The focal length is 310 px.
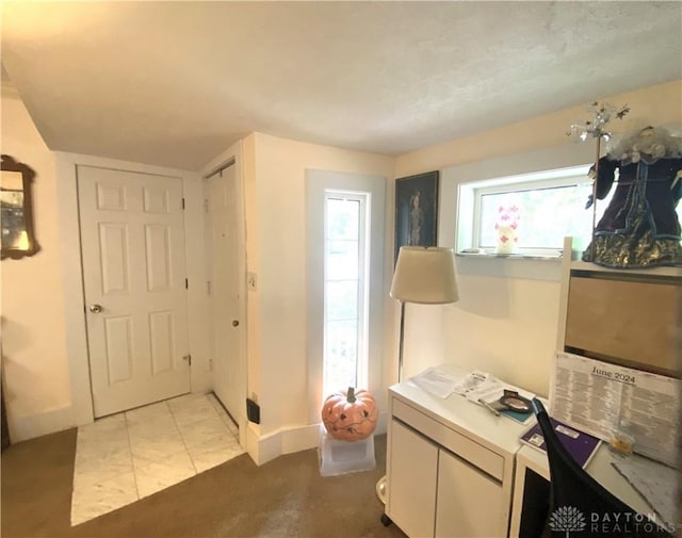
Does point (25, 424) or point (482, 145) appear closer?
point (482, 145)

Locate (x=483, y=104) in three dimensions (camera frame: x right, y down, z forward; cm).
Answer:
(63, -73, 137)

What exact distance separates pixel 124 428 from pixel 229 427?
2.52 ft

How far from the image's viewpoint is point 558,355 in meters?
1.14

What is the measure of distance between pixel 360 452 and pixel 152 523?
1152mm

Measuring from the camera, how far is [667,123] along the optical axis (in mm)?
1157

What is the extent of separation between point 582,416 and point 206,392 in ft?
9.14

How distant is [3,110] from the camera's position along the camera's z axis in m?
1.98

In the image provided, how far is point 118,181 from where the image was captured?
92.7 inches

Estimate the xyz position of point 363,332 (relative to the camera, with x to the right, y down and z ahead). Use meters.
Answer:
(0.17, 0.47, 2.24)

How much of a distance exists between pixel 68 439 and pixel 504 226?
3.19 metres

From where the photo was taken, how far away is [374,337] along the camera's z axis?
2248mm

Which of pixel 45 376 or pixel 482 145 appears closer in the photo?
pixel 482 145

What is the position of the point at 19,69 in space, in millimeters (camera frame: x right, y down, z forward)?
(-1130, -701, 1081)

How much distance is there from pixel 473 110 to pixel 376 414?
1.77 meters

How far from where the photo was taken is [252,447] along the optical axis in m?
1.98

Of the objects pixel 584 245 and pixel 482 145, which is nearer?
pixel 584 245

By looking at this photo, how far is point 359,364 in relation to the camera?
2.27 m

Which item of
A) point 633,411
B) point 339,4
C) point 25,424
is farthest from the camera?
point 25,424

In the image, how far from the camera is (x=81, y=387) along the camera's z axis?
2.30 metres

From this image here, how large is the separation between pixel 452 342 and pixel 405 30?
5.36 ft

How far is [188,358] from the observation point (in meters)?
2.75

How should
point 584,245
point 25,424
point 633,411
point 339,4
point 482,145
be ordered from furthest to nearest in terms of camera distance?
point 25,424, point 482,145, point 584,245, point 633,411, point 339,4
